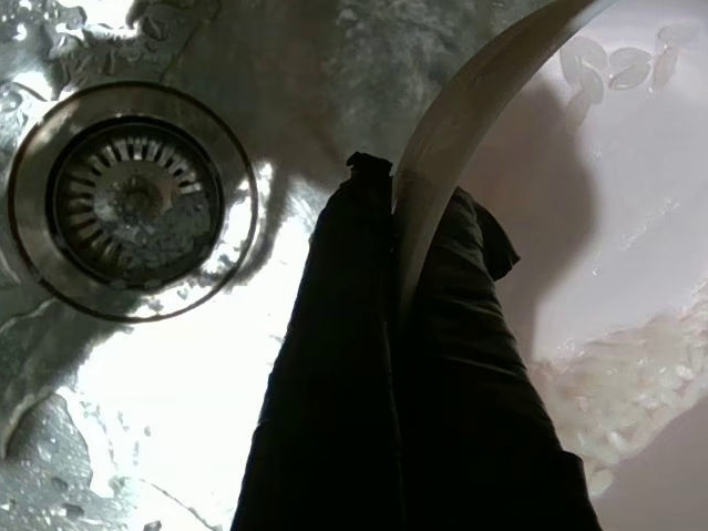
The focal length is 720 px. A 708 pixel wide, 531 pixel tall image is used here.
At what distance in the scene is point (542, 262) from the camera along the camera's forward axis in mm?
171

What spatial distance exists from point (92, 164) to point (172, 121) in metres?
0.042

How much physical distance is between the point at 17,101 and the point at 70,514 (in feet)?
0.667

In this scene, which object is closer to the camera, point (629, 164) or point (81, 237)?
point (629, 164)

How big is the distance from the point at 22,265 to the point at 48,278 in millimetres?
13

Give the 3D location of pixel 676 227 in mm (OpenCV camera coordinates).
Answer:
(76, -9, 175)

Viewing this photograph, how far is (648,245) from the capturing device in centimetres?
17.4

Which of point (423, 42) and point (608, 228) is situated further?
point (423, 42)

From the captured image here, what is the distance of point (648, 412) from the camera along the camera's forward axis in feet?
0.587

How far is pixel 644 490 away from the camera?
17.2cm

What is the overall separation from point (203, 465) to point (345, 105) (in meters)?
0.196

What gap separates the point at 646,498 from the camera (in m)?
0.171

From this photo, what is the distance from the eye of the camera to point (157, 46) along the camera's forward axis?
1.055 ft

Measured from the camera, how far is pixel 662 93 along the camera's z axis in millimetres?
161

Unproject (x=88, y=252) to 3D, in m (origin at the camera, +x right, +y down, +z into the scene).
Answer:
(-0.126, -0.006, 0.335)

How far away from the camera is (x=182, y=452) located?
0.365 m

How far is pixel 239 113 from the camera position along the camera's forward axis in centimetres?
33.8

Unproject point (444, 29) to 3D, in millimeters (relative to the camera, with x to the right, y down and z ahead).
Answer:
(44, -116, 354)

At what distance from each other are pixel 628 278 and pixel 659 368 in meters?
0.024

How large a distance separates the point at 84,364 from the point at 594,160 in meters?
0.266

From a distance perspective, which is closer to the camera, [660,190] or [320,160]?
[660,190]
